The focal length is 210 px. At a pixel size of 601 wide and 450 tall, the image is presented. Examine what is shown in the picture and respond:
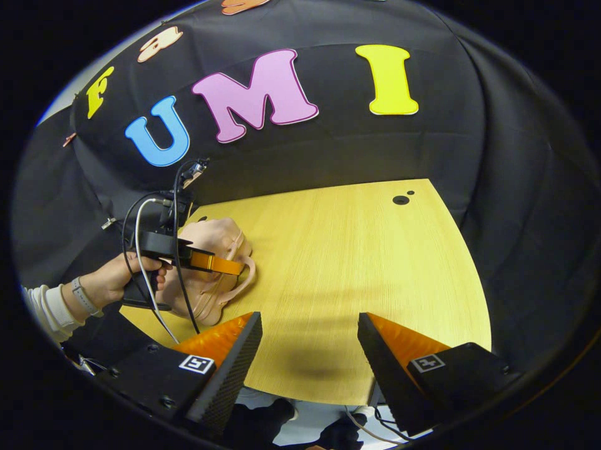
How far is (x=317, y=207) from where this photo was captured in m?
0.70

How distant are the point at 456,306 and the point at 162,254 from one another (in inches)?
21.21

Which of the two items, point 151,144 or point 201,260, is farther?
point 151,144

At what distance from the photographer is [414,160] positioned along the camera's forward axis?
0.60 meters

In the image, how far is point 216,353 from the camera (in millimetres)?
81

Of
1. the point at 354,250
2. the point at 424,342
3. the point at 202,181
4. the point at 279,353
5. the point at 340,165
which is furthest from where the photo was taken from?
the point at 202,181

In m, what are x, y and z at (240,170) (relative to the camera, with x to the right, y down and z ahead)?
(-0.235, -0.241, 0.738)

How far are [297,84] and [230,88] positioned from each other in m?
0.21

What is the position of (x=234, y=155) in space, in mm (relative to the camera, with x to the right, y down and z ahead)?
(-244, -293, 674)

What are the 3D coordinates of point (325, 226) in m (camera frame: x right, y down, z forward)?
(0.077, 0.005, 0.605)

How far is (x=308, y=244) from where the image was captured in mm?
567

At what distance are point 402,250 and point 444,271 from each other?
125 mm

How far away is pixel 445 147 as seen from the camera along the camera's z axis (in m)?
0.53

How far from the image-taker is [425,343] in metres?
0.08

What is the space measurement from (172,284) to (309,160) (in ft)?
1.98

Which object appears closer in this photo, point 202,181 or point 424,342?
point 424,342

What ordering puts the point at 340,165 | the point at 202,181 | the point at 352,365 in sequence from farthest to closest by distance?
the point at 202,181 → the point at 340,165 → the point at 352,365

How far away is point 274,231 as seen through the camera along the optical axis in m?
0.66

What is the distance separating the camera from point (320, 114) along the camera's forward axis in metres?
0.53

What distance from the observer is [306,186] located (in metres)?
0.78

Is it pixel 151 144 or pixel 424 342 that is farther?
pixel 151 144

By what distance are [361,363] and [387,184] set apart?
659 millimetres

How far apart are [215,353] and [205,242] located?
0.42m
